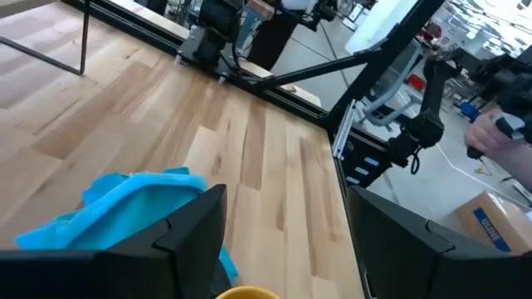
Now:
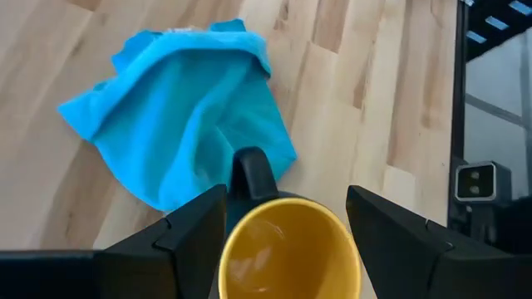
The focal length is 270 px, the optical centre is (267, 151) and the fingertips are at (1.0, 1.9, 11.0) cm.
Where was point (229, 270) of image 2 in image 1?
out of view
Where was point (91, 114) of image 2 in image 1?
[56, 239]
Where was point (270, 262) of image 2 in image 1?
out of view
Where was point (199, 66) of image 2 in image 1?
[159, 196]
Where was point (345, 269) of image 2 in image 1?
out of view
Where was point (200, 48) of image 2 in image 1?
[163, 184]
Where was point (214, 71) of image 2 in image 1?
[169, 201]
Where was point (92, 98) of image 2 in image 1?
[59, 226]
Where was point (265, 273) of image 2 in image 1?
out of view
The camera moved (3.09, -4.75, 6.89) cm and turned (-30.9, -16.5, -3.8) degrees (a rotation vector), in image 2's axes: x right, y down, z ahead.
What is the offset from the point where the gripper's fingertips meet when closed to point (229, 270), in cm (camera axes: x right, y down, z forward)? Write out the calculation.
Same point in image 1: out of view, so can't triangulate
Depth ≈ 15.7 cm
Right of the camera = (x - centre x) * depth / focal length = (229 - 267) * 15.7 / 270 = -2.2 cm
Down from the camera = (y - centre y) * depth / focal length = (270 - 151) * 15.7 / 270 = 6.9 cm
Offset = (right, down, depth) - fingertips = (-2.2, 6.9, 15.7) - (1.0, 1.9, 11.0) = (-3.2, 5.0, 4.7) cm
Would the fingertips close on that exact spot? no
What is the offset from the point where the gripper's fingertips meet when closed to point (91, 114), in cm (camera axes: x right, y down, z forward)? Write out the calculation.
Same point in image 1: (56, 239)
Lens distortion: small
Without the rotation = (56, 239) rotated by (30.9, 16.5, 3.8) degrees = (163, 77)
Parallax in x = 163 - 91 = 72 px
Pixels from centre = 163 - 267 = -104 px
Depth = (focal length * move right - pixels from centre * move ahead) / parallax = (270 * 3.09 - (-104) * 6.89) / 72 = (834.3 - (-716.56)) / 72 = 1550.86 / 72 = 21.5 cm
Right of the camera ≈ -14.2 cm
Down from the camera ≈ -3.0 cm
Offset = (right, down, depth) - fingertips = (-14.2, -3.0, 21.5) - (1.0, 1.9, 11.0) = (-15.2, -4.9, 10.5) cm
Would the fingertips close on that exact spot? no
